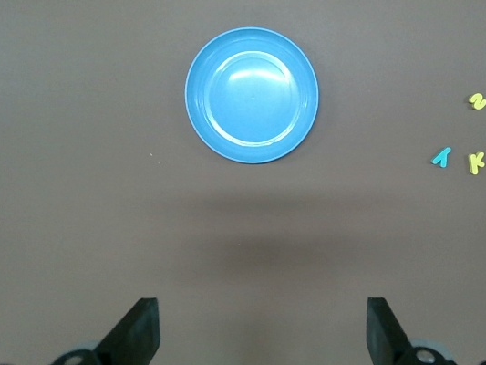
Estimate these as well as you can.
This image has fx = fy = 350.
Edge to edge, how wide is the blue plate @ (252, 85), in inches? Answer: Approximately 7.7 in
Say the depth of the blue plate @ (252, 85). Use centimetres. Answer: Approximately 53.4 cm
